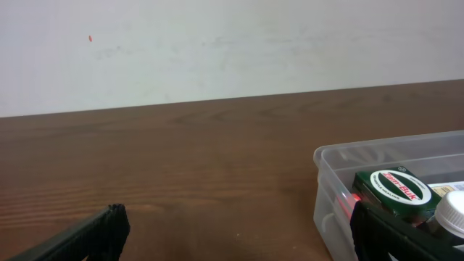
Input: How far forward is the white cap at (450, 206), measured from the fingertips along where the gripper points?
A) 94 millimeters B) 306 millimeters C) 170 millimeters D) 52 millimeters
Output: D)
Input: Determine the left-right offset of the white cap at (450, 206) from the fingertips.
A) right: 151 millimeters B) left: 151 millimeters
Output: A)
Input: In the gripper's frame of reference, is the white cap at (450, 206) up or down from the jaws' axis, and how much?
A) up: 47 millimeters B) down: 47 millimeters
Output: B)
